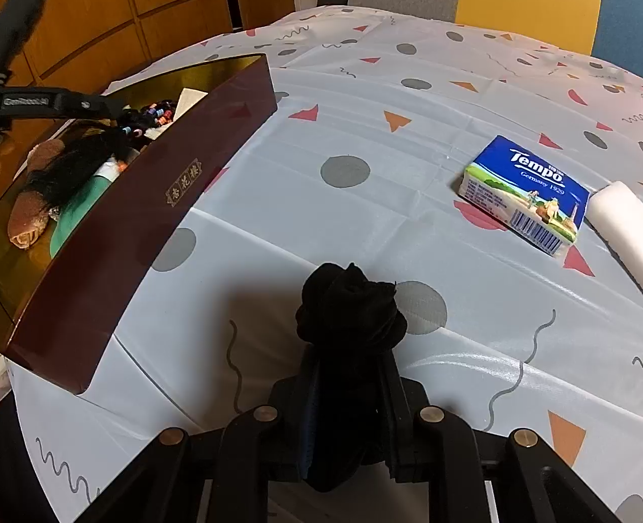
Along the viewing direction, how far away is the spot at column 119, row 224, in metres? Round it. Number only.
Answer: 0.13
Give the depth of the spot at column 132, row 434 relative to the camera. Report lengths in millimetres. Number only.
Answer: 106
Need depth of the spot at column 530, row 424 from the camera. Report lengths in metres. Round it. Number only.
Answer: 0.09
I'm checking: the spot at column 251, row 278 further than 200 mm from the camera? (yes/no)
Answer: no
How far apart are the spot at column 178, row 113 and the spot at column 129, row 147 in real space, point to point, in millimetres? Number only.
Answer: 65
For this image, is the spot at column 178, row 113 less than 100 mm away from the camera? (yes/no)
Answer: no
